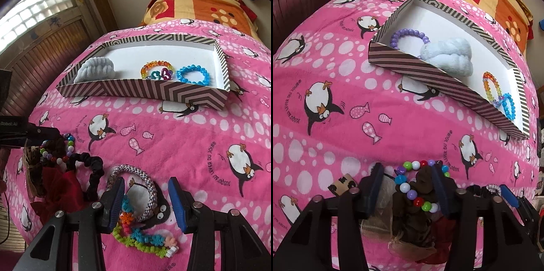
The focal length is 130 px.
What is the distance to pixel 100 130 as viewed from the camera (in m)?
0.18

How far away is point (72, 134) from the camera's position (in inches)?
7.53

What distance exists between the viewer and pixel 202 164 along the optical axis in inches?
4.62

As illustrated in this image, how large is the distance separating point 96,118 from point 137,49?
24.4 centimetres

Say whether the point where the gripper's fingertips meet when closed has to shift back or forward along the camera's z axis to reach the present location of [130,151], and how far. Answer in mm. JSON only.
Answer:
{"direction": "forward", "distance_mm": 22}

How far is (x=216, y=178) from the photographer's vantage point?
0.346 ft

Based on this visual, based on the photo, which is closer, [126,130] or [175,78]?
[126,130]

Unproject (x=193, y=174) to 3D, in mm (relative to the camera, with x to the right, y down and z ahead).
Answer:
(58, 38, 115)

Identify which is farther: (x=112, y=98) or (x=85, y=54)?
(x=85, y=54)

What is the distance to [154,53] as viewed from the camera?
0.854 feet

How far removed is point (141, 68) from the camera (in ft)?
0.77

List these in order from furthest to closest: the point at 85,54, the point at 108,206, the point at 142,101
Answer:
the point at 85,54
the point at 142,101
the point at 108,206

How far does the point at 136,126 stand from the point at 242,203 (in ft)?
0.50

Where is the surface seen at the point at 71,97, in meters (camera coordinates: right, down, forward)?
(-0.143, -0.087, 0.255)

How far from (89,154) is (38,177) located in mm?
94

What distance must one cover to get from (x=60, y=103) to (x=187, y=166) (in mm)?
293

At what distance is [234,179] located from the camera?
0.321 feet

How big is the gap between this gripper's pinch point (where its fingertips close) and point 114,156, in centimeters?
4.8

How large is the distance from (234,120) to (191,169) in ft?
0.31

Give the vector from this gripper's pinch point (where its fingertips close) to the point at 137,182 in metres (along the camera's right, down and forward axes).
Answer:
(-0.007, 0.000, 0.002)

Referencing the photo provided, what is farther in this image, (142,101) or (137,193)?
(142,101)

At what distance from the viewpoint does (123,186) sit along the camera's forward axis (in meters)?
0.11

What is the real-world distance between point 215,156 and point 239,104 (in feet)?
0.33

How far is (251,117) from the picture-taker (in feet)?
0.41

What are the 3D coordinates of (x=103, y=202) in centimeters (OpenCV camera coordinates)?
(-2.2, 4.4, 7.6)

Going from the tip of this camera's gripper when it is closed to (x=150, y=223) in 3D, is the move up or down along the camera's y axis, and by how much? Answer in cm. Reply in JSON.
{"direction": "down", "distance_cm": 3.5}

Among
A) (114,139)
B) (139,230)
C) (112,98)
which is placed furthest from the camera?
(112,98)
